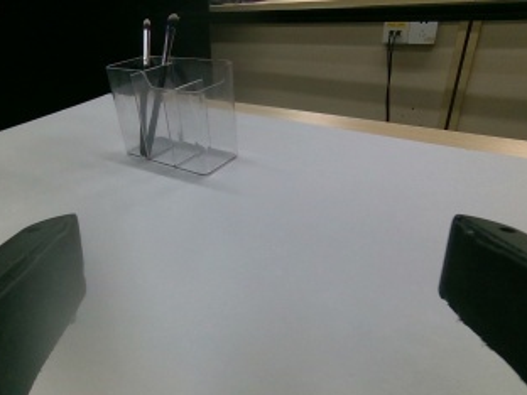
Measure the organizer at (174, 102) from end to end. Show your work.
Physical span ≈ 11.5 cm
Edge pixels: (169, 62), (176, 167)
Apparent span = √((176 − 169)² + (167 − 62)²) = 105 px
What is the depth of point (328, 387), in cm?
17.2
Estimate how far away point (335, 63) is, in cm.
144.8
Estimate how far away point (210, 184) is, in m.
0.35
